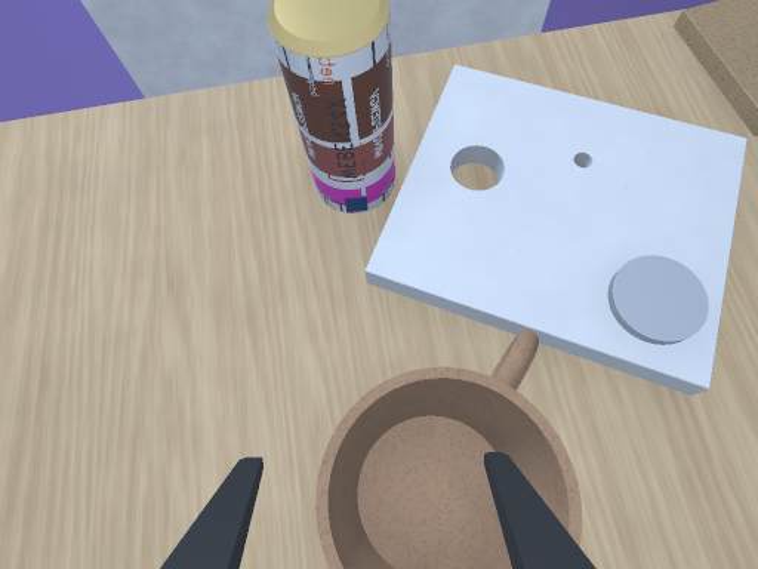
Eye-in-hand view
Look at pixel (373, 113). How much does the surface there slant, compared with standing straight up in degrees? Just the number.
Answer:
0
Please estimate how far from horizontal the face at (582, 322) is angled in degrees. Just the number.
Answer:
0
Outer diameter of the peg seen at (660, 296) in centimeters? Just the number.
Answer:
5
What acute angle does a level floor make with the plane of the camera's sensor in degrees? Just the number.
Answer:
22
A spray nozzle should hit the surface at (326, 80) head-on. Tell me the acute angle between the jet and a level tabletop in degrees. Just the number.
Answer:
0
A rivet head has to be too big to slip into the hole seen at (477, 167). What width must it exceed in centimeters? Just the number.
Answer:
3
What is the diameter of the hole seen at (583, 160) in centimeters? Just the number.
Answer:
1
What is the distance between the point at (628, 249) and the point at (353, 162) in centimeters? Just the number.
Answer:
16
